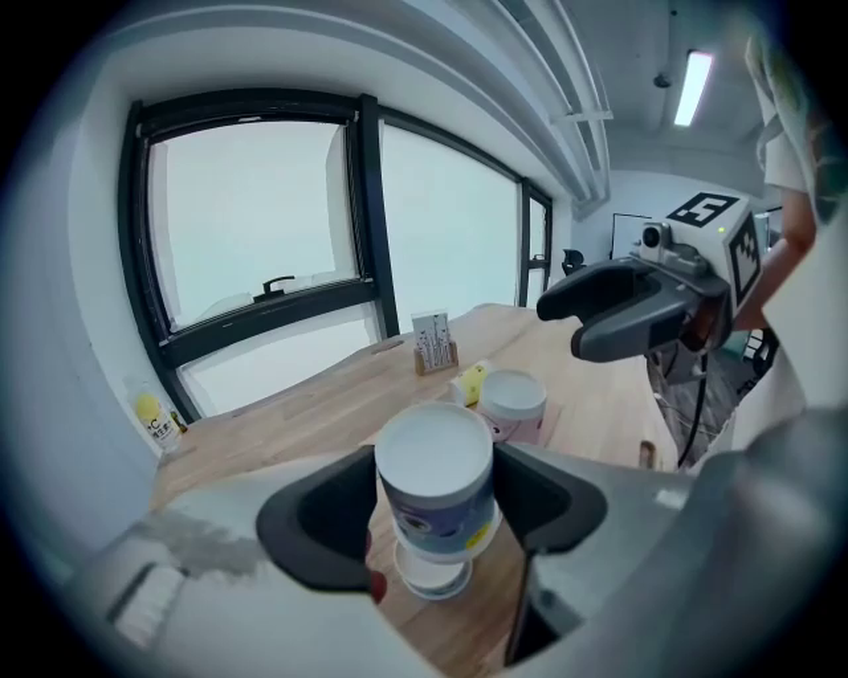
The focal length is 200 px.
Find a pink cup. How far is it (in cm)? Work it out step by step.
Location: (513, 399)
Edge pixels: (477, 404), (545, 407)
Size in pixels = √((545 - 477)² + (407 - 404)²) = 68 px
Real size ≈ 5.2 cm
Depth = focal length · real size / size in pixels = 200 · 5.2 / 68 = 15.3 cm
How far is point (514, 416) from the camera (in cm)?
13.5
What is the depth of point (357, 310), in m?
0.878
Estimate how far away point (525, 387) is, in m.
0.151
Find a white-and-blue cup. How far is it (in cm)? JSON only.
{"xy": [433, 450], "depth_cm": 7.8}
